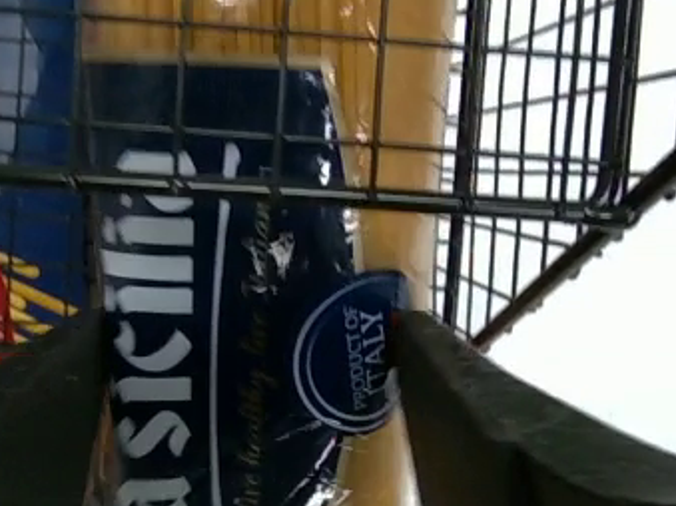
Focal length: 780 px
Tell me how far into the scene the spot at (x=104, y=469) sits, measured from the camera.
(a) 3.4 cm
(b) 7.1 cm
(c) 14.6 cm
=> c
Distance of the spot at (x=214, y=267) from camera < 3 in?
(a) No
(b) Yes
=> a
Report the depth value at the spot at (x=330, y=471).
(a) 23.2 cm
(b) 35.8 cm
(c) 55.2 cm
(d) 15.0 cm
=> d
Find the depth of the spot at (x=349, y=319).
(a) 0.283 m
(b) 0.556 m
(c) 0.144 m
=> c
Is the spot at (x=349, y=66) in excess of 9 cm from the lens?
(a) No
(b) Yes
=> b
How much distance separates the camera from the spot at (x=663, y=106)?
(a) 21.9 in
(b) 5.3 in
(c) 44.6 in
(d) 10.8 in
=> d
